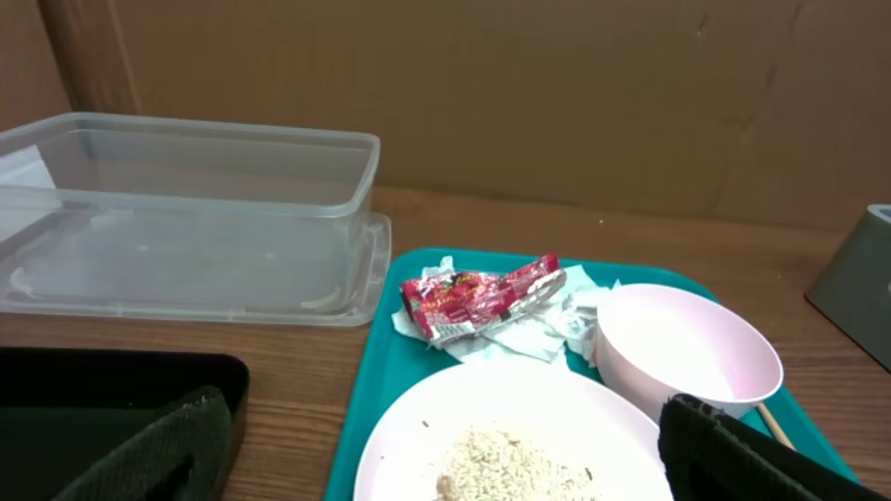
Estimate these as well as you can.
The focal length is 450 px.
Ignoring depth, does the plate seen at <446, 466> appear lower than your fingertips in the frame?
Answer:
yes
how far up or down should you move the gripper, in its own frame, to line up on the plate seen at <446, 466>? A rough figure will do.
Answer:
down: 0.15 m
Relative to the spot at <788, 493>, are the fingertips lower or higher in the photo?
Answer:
higher
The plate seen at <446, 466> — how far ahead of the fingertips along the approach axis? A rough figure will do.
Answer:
approx. 0.11 m
